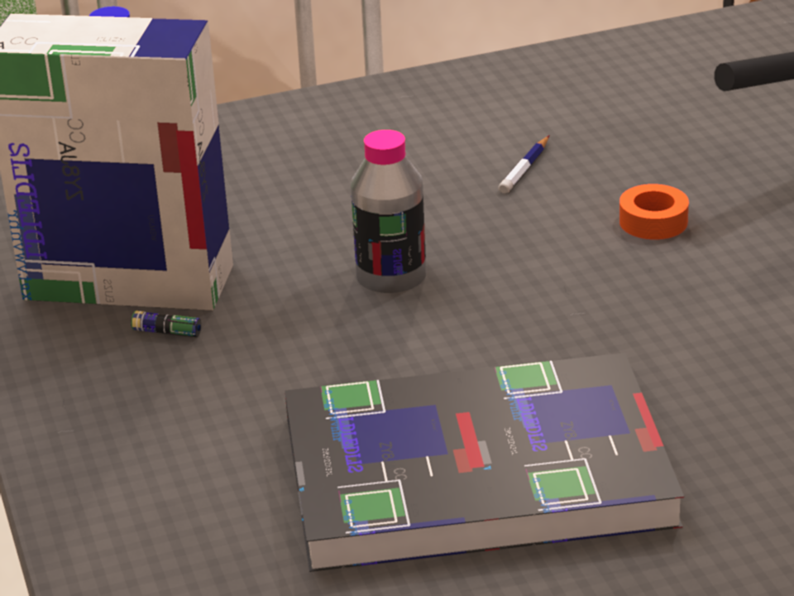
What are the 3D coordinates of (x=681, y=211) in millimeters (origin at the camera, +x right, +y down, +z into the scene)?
(220, -67, 1525)

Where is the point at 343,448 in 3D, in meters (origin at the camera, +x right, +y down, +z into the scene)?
(-0.035, 0.098, 1.278)

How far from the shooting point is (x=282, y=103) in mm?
1748

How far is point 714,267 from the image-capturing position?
4.889 ft

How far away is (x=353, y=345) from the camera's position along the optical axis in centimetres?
142.2

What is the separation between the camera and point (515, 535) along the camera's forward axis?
4.014 ft

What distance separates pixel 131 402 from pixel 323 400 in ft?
0.477

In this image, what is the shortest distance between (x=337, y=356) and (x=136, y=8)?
241.6 cm

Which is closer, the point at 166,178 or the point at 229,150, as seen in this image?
the point at 166,178

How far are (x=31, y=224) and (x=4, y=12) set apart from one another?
143.7 cm

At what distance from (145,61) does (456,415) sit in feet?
1.076

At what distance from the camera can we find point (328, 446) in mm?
1281

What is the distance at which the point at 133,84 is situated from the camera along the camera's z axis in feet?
4.507

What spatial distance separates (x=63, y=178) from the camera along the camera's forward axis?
142.6cm

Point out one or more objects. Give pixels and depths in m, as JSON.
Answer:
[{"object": "book", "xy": [477, 462], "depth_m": 1.260}, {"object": "box", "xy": [113, 161], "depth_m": 1.411}]

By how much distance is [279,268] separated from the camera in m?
1.515

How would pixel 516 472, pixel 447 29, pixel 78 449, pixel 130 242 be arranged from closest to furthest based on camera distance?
1. pixel 516 472
2. pixel 78 449
3. pixel 130 242
4. pixel 447 29

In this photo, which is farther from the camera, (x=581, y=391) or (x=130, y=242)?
(x=130, y=242)
